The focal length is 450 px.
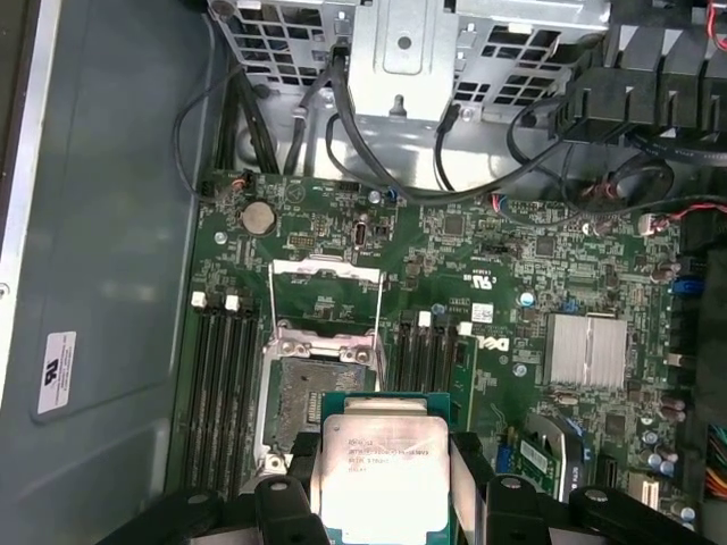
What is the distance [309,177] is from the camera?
0.945 ft

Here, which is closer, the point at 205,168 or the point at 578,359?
the point at 578,359

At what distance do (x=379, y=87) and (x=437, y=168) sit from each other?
0.094 m

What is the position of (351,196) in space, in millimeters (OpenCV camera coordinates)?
(-6, -51, 286)

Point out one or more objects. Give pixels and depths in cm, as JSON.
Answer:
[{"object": "cpu cover", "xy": [327, 268], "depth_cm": 28.3}, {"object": "finned heatsink", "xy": [585, 351], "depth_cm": 26.7}]

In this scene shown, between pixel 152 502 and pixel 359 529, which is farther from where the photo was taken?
pixel 152 502

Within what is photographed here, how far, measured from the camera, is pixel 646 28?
0.676ft

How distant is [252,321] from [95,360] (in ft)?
0.318

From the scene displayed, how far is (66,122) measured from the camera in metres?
0.152

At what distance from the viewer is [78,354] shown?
0.606ft

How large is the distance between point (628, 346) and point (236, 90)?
0.992 feet

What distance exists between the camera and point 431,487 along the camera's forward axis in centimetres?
15.0

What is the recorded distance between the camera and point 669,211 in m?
0.283

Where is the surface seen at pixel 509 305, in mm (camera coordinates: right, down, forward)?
(92, 18, 280)

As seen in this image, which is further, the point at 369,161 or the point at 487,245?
the point at 487,245

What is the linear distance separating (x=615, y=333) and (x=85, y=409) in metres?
0.282

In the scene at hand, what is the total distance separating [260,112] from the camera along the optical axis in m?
0.308

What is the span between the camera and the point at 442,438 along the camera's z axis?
0.499 ft
